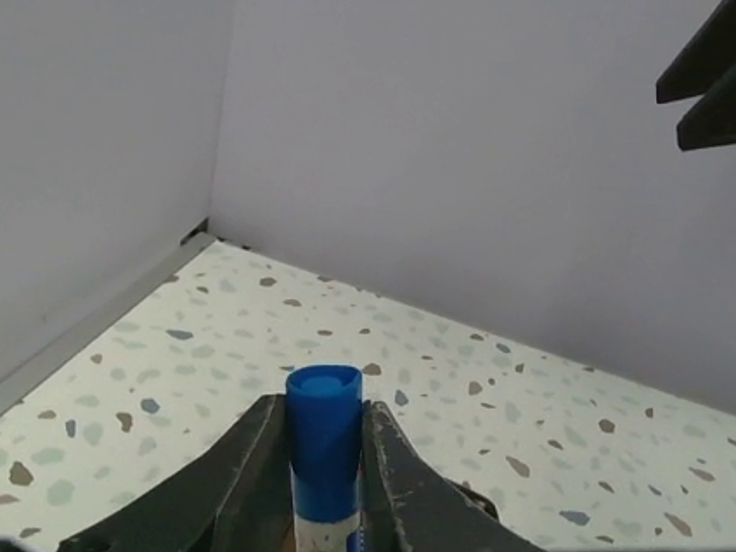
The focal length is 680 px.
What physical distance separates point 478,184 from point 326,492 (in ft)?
1.837

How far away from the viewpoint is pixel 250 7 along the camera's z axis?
0.655m

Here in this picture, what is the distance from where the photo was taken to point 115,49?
49.5 cm

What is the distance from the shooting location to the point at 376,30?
2.073 feet

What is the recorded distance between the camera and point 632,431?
0.566 m

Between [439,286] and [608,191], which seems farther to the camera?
[439,286]

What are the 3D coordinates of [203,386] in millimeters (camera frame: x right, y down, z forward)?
(-122, 82, 494)

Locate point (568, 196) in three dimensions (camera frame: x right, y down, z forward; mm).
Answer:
(190, -75, 643)

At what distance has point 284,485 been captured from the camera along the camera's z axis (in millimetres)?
124

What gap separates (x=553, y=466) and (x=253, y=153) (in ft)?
1.413

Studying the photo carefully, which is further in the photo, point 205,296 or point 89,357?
point 205,296

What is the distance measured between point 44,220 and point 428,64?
1.183 feet

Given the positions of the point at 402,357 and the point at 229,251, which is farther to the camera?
the point at 229,251

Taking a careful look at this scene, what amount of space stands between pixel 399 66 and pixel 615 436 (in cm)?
38.3

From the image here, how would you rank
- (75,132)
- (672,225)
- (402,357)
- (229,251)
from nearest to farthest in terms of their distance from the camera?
1. (75,132)
2. (402,357)
3. (672,225)
4. (229,251)

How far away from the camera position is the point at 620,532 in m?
0.460

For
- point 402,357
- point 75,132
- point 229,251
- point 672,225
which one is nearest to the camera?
point 75,132

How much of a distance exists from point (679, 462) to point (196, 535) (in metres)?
0.557

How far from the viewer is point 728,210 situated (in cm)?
61.1

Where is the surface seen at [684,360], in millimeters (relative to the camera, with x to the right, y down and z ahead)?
(318, 86, 675)

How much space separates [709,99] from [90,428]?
39.6 centimetres

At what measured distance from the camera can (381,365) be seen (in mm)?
568

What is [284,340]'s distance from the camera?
567 mm
